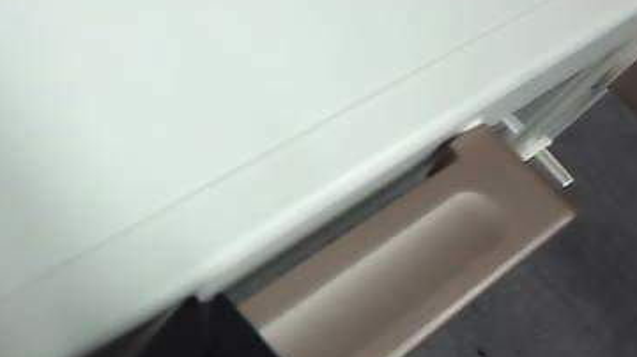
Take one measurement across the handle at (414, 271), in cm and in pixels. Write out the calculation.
Actual size ≈ 2.3 cm
Edge pixels: (370, 216), (450, 315)
Size in pixels = √((450 − 370)² + (315 − 216)²) = 127 px
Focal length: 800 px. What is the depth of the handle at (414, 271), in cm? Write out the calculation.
Depth = focal length × actual size / size in pixels = 800 × 2.3 / 127 = 14.5 cm
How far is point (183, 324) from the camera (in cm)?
10.8
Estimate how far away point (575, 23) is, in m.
0.166
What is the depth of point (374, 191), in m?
0.147
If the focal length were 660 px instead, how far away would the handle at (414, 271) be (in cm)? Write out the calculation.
Depth = focal length × actual size / size in pixels = 660 × 2.3 / 127 = 12.0 cm
